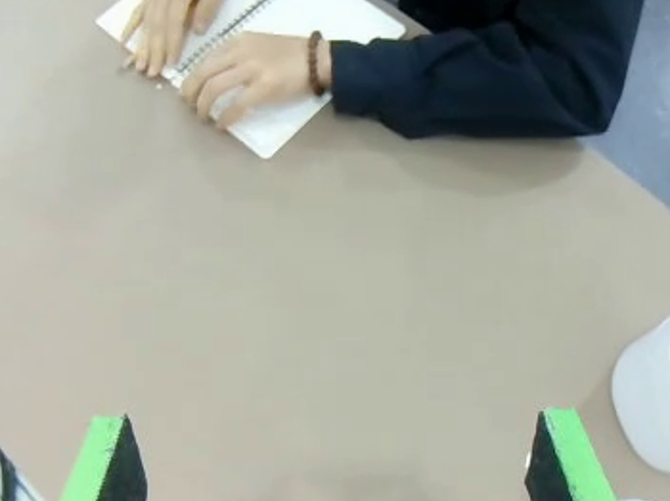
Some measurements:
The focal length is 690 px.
Distance of the surface at (621, 23) from the lens?
(A) 102.6cm
(B) 57.5cm
Answer: (B)
Between the surface at (242, 71) and the surface at (667, 60), how much farther out is the latter?
(A) 111.1cm
(B) 212.7cm
Answer: (A)
Depth of the surface at (85, 329) from the viewer?
(A) 61.5cm
(B) 104.8cm
Answer: (A)
Would you say the surface at (305, 366) is behind the surface at (79, 129), depth-wise, from the camera's view?
(A) Yes
(B) No
Answer: (B)
For this image, determine the depth of the surface at (83, 387).
(A) 84.2cm
(B) 118.8cm
(C) 42.3cm
(D) 59.7cm
Answer: (D)
Could you tell me how far apart the surface at (305, 366) and the surface at (242, 71) really are?
(A) 77.8cm
(B) 27.3cm
(C) 46.1cm
(D) 131.3cm
Answer: (B)
Estimate, in the real 3D scene, the distance from the surface at (621, 23) to the surface at (79, 129).
(A) 17.0cm
(B) 30.4cm
(C) 9.5cm
(D) 54.4cm
Answer: (D)
